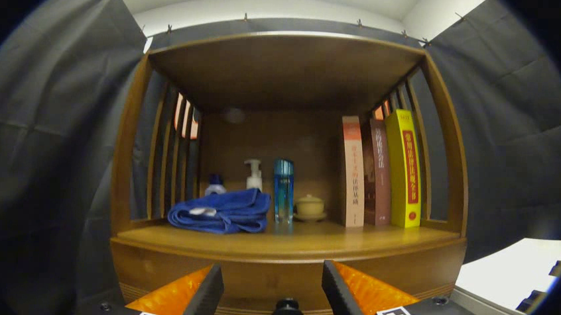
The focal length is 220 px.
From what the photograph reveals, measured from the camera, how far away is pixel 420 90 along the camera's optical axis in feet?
3.481

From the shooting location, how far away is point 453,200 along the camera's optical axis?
267 mm

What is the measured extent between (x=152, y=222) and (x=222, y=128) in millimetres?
413

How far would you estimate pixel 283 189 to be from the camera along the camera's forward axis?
56.9 centimetres

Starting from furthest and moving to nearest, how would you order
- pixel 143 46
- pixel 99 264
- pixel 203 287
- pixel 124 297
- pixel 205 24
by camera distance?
pixel 205 24, pixel 143 46, pixel 99 264, pixel 124 297, pixel 203 287

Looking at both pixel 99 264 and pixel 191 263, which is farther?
pixel 99 264

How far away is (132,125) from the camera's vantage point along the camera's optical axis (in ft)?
1.031

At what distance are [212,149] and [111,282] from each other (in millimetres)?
901

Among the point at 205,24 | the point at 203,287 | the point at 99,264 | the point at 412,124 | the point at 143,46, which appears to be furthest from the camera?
the point at 205,24

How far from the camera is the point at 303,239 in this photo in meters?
0.333

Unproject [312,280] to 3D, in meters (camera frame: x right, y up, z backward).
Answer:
(0.042, -0.172, -0.225)

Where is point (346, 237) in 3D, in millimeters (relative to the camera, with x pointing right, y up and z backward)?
(113, -152, -330)

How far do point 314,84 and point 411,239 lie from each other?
0.453 m

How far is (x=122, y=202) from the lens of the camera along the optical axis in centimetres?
28.1

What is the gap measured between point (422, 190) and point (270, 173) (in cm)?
41.6

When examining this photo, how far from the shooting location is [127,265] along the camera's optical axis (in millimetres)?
229

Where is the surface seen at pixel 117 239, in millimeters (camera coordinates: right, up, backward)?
(-256, -140, -244)

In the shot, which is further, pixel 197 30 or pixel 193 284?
pixel 197 30

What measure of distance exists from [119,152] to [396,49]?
0.547 m

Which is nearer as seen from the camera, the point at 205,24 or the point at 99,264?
the point at 99,264

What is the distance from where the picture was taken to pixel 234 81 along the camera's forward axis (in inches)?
19.65

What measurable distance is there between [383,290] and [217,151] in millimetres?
637

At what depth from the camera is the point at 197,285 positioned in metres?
0.103
